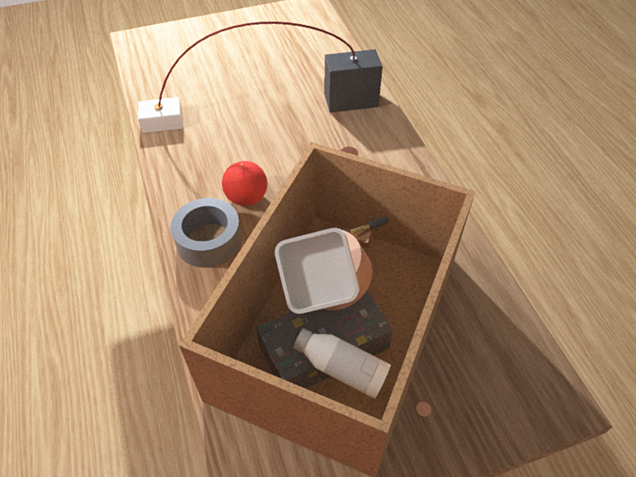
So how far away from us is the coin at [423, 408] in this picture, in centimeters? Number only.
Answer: 80.8
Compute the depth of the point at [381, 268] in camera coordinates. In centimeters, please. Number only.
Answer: 95.2
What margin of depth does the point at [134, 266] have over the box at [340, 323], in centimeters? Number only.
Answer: 114.1
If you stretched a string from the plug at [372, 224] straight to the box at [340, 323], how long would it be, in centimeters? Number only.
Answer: 15.2
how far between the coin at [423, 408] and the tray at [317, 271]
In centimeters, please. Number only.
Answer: 24.5
